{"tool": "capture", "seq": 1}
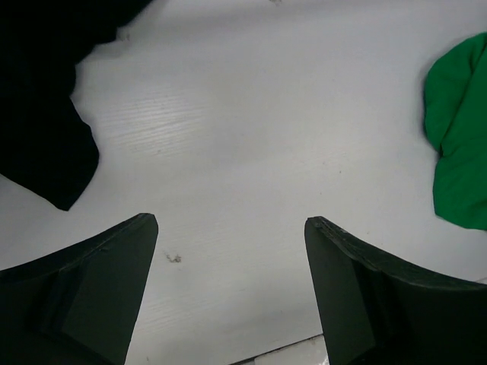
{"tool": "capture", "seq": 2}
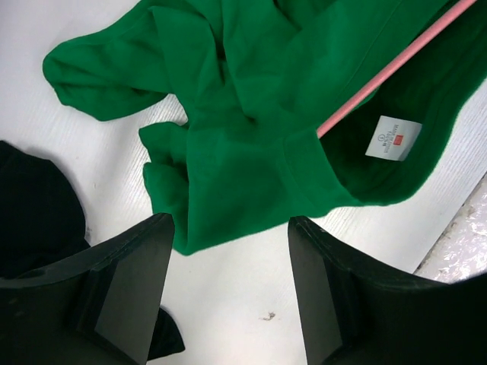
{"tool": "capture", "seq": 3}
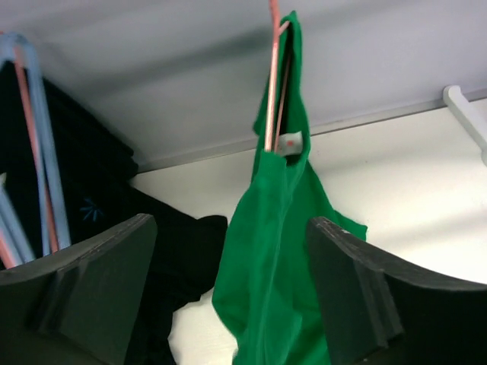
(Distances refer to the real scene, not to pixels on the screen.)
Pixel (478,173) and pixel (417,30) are 303 mm apart.
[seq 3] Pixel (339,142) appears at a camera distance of 657 mm.
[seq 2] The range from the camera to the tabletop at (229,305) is 413 mm.
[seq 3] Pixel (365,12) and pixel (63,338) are 556 mm apart.
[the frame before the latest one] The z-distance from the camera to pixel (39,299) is 54 mm.
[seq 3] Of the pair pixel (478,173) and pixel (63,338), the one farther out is pixel (478,173).
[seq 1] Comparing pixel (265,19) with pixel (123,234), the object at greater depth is pixel (265,19).
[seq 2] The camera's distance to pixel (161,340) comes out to 403 mm.
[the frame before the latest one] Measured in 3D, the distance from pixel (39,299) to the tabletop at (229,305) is 387 mm.
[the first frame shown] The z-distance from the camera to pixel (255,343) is 359 mm.
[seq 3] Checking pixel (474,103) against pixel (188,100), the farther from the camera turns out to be pixel (474,103).
